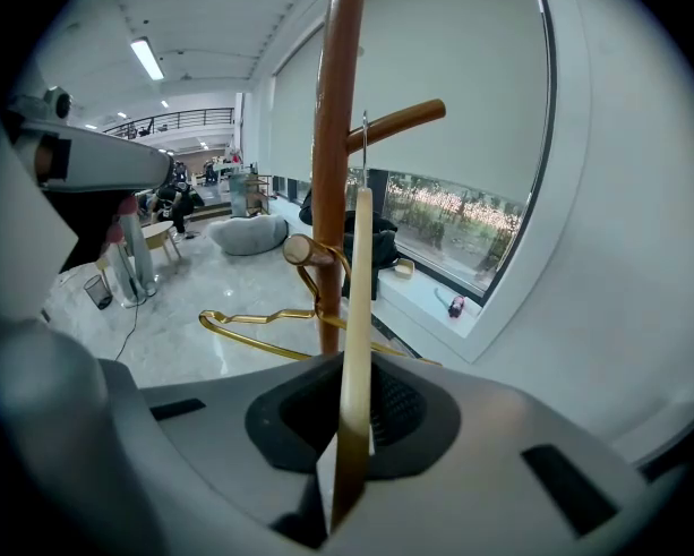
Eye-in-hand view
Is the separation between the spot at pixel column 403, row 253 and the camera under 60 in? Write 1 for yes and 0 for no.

1

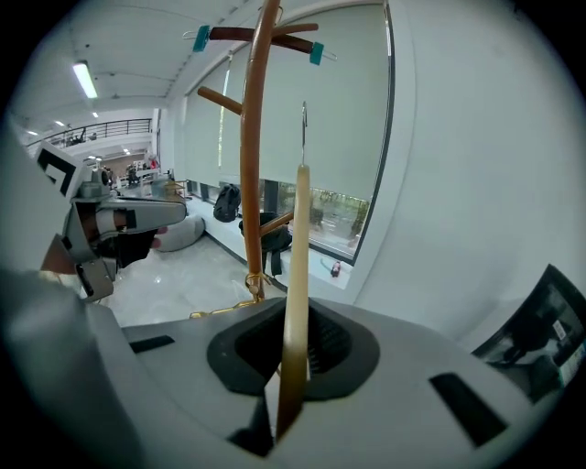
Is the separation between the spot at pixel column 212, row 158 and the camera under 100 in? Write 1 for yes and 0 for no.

1

